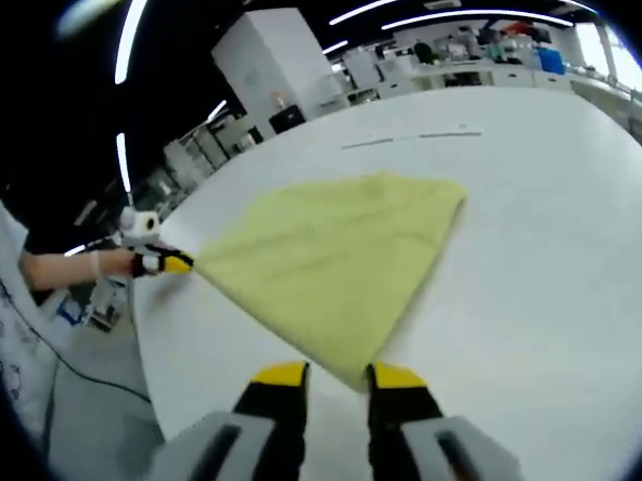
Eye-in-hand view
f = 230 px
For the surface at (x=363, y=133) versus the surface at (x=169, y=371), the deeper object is the surface at (x=363, y=133).
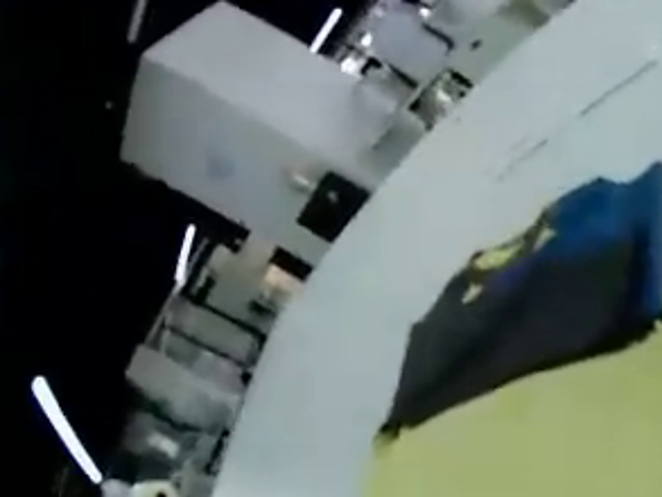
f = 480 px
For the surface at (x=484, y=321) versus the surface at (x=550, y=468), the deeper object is the surface at (x=484, y=321).
